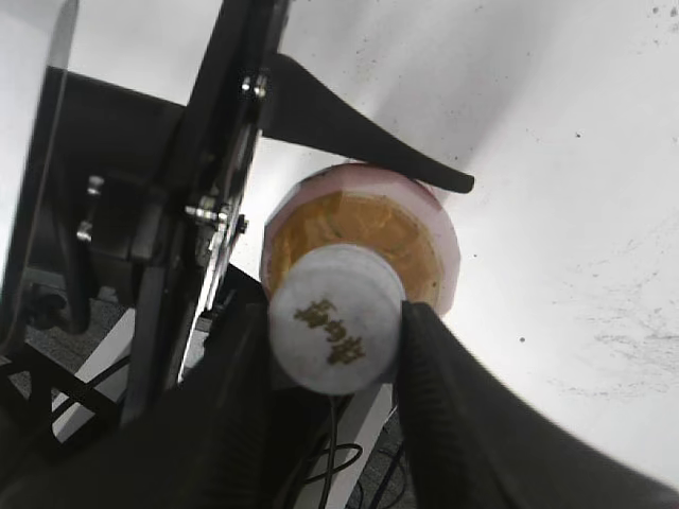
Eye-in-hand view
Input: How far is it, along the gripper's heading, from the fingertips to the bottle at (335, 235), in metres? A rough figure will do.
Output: 0.03
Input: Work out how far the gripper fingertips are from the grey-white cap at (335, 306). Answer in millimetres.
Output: 15
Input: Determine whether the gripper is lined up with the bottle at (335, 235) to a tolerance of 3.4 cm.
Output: yep
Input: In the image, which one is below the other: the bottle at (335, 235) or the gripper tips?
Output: the gripper tips
